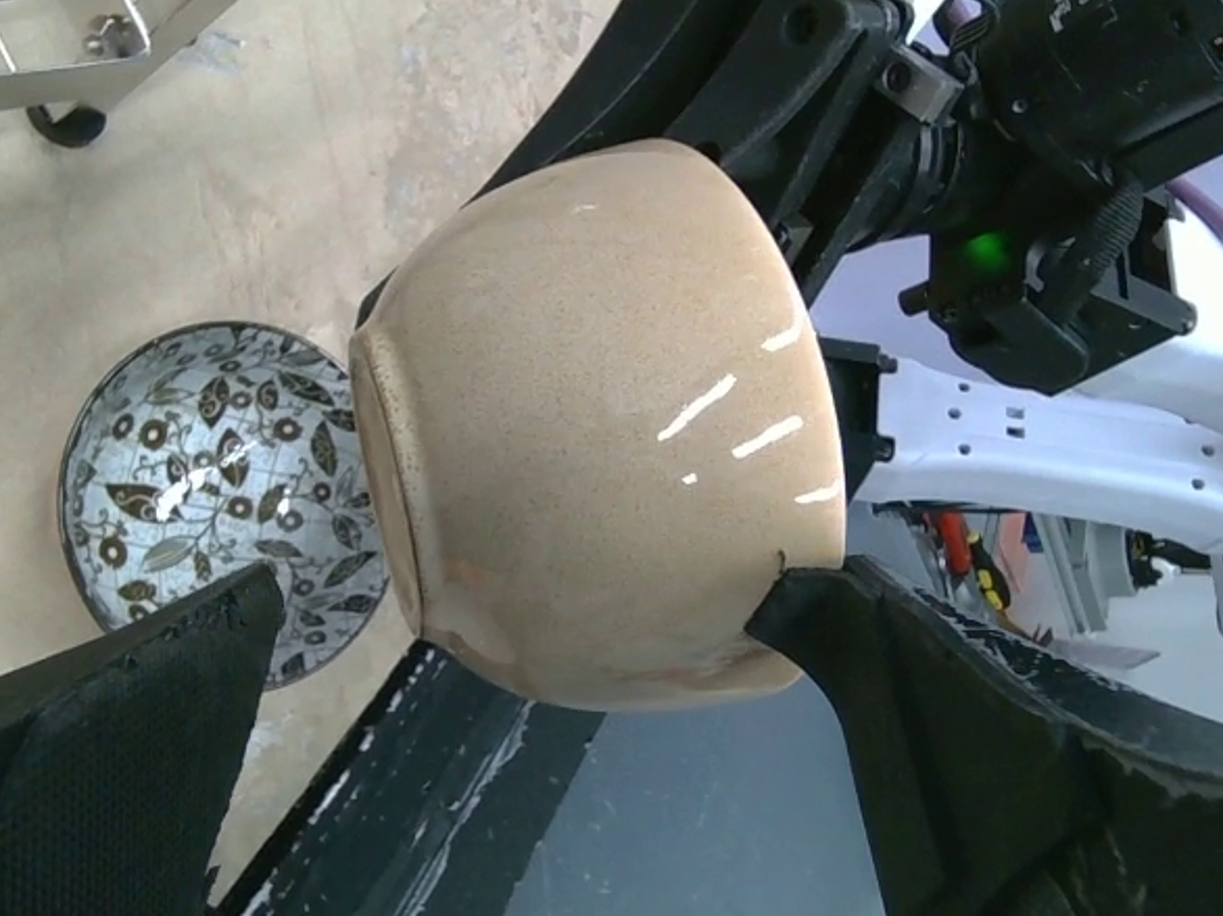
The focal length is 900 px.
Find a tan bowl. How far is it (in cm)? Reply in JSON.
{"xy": [600, 441], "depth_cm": 13.4}
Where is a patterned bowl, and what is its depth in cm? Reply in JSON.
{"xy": [211, 487], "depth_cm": 32.3}
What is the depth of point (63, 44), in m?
0.310
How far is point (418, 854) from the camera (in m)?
0.371
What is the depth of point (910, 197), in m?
0.244
